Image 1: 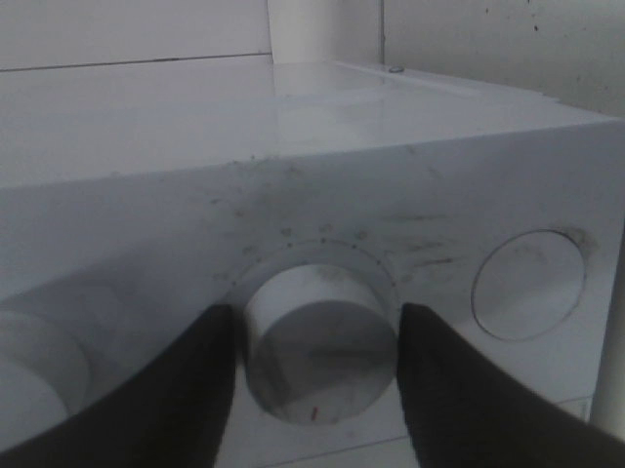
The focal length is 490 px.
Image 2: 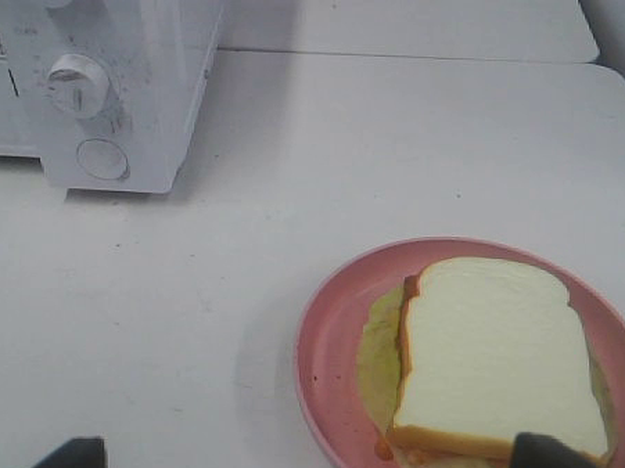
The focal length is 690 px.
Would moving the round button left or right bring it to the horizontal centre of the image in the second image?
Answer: Right
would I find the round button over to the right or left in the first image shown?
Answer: Right
